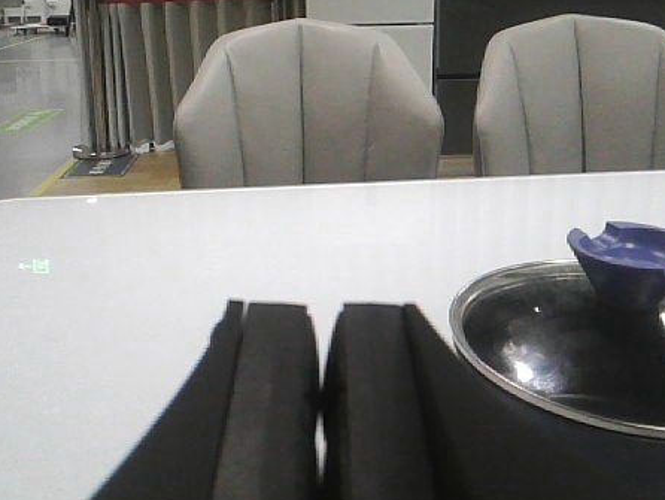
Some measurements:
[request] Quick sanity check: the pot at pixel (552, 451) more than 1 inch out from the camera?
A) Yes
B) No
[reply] A) Yes
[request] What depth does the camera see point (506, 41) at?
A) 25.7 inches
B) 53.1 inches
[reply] B) 53.1 inches
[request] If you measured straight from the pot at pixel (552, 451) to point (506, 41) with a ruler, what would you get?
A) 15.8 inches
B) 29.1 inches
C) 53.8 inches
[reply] C) 53.8 inches
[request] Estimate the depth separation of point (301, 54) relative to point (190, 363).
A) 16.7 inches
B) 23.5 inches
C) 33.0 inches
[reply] C) 33.0 inches
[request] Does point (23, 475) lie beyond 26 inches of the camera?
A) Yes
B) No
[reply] B) No
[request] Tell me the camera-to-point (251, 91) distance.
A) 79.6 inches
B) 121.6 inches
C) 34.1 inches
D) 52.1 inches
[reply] D) 52.1 inches
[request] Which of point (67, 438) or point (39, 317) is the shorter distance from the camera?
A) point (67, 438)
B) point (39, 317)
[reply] A) point (67, 438)
